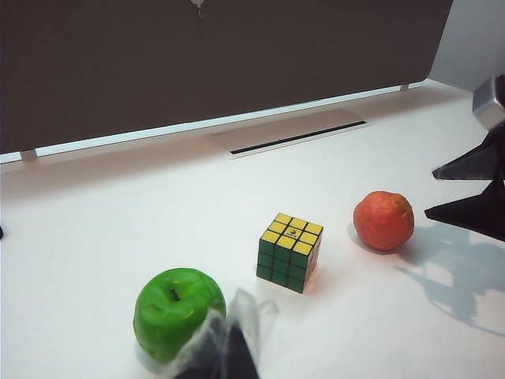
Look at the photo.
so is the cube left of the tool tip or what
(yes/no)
No
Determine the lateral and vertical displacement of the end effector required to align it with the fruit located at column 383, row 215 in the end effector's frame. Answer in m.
Right 0.158m / down 0.160m
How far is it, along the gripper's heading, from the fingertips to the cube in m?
0.237m
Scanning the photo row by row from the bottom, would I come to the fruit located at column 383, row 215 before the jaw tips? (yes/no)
No
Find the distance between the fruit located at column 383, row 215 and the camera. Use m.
0.439m
